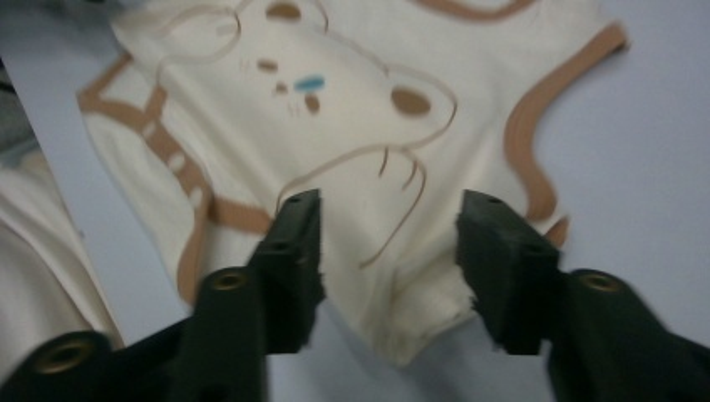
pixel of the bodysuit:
(352, 108)
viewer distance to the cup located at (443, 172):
Not visible.
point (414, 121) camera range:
18.0 centimetres.
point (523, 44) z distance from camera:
20.3 centimetres.
